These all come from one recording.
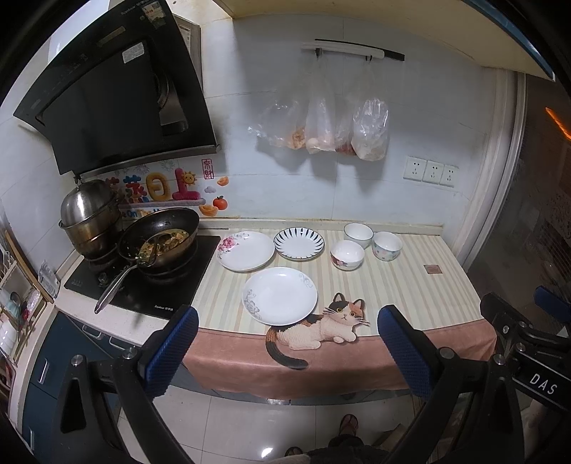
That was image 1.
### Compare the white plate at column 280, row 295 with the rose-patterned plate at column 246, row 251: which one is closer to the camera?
The white plate sits closer.

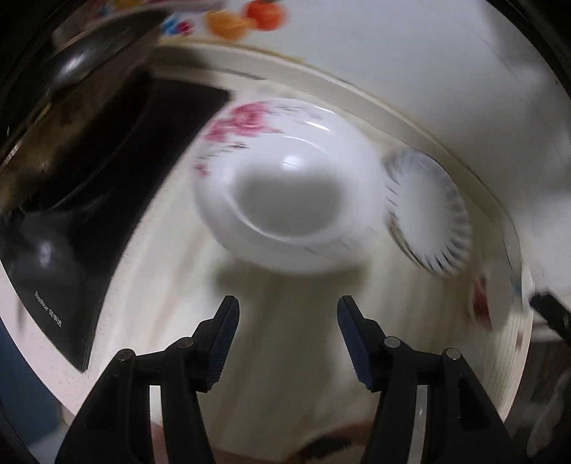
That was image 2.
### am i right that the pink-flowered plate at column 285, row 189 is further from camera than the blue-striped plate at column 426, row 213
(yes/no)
No.

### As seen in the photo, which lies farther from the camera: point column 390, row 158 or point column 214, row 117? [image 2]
Point column 390, row 158, I'd say.

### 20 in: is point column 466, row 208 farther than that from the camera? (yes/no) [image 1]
Yes.

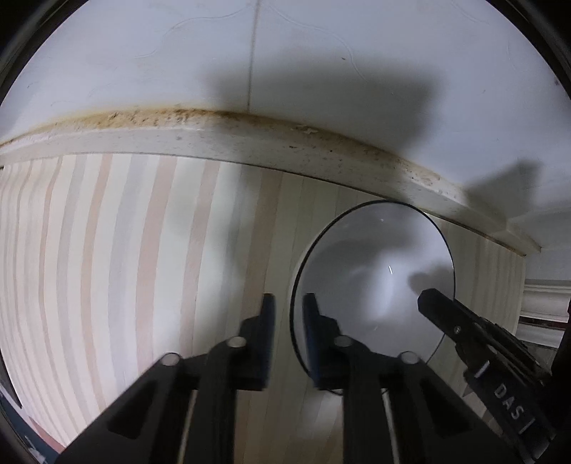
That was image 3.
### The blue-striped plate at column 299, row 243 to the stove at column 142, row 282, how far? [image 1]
Around 24.6 in, point to point.

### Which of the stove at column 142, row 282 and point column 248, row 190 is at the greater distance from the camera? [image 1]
That would be point column 248, row 190.

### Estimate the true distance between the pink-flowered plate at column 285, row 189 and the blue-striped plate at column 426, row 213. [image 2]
I get 9.4 in.

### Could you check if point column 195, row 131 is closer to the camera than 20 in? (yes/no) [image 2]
Yes.

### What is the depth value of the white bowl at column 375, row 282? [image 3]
6.1 in, roughly.

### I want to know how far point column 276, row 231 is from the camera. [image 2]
Its depth is about 9.9 in.

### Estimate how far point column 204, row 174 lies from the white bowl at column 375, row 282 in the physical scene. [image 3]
It comes to 6.4 in.

